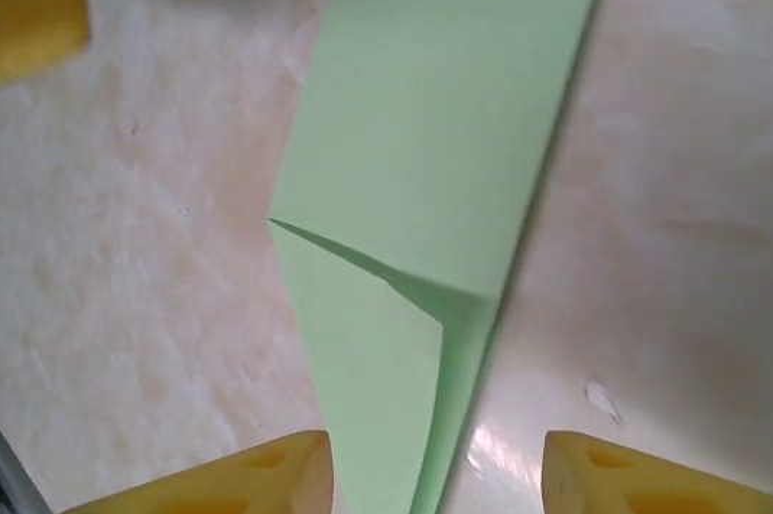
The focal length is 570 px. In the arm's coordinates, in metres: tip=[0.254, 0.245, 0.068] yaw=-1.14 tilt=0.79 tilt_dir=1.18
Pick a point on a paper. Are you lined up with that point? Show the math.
Paper: pixel (445, 51)
Spot straight below the gripper: (568, 407)
Offset right in the image ≈ -0.033 m
Offset up in the image ≈ 0.099 m
Image right, in the arm's axes = (cos(yaw), sin(yaw)) = (cos(-1.14), sin(-1.14)) = (0.418, -0.909)
Image up, in the arm's axes = (-sin(yaw), cos(yaw)) = (0.909, 0.418)
Move = offset right × image right + offset up × image up = -0.033 × (0.418, -0.909) + 0.099 × (0.909, 0.418) = (0.076, 0.071) m
Target = tip + move = (0.254, 0.245) + (0.076, 0.071) = (0.330, 0.316) m
Length of the move = √(0.076² + 0.071²) = 0.104 m
Lined up (within 0.02 m)? 0.104 ≥ 0.02, so no
